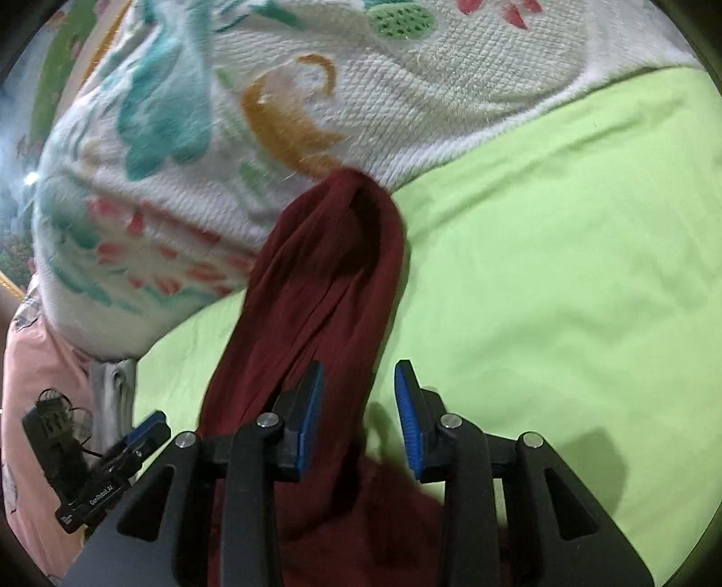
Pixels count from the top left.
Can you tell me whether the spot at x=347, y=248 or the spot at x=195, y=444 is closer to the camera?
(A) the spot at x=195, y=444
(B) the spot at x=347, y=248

A

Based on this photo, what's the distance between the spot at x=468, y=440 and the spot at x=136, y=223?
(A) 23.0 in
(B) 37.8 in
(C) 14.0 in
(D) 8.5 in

C

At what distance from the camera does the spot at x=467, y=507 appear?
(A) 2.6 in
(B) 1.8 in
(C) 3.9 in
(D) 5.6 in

B

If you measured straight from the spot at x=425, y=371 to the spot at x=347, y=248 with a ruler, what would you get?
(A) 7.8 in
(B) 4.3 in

B

